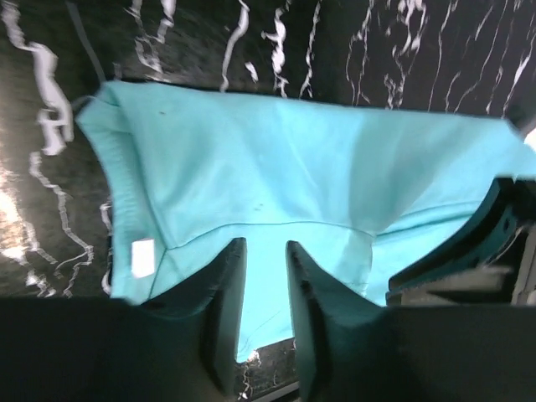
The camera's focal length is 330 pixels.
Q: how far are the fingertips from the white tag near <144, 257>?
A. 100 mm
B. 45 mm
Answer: A. 100 mm
